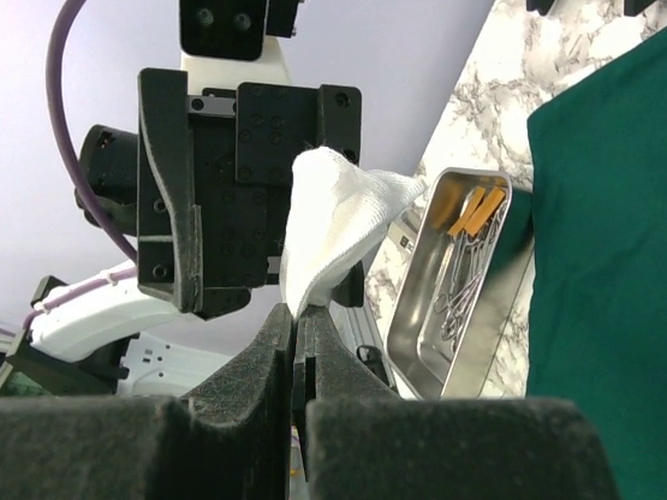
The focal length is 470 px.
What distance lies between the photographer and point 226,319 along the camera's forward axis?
0.893 m

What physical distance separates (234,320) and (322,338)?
81.7 centimetres

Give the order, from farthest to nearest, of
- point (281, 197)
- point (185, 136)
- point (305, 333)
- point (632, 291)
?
point (632, 291) → point (281, 197) → point (185, 136) → point (305, 333)

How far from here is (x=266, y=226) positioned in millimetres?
236

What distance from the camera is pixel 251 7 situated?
226mm

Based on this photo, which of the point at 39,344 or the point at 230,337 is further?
the point at 230,337

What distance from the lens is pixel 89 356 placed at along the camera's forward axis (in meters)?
0.479

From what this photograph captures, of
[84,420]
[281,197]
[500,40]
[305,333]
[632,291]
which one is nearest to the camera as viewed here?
[84,420]

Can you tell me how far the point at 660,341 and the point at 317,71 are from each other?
542mm

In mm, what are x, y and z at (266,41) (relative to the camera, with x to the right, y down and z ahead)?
(-36, -110, 249)

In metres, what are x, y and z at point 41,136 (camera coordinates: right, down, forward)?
(-0.413, -0.161, 0.653)

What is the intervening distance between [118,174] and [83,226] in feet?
1.700

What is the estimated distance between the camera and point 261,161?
230mm

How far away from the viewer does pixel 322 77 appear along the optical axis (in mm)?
684

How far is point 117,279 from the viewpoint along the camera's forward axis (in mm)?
408

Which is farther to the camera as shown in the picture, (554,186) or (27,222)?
(27,222)

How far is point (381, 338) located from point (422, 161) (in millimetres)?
272

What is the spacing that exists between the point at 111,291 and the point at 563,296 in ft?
1.250

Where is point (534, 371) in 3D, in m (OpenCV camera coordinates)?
(0.166, 0.101, 0.394)

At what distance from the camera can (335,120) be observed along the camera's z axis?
226mm

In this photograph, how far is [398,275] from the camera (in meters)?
0.704

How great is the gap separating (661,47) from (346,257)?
1.150 feet

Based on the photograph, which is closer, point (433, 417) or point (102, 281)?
point (433, 417)
